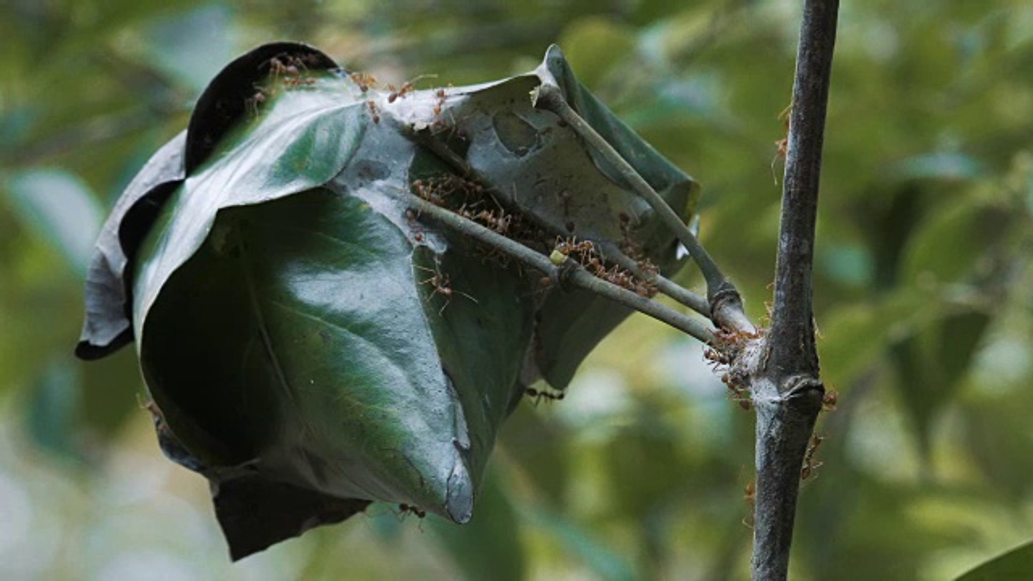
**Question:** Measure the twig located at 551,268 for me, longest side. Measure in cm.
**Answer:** approximately 8 centimeters

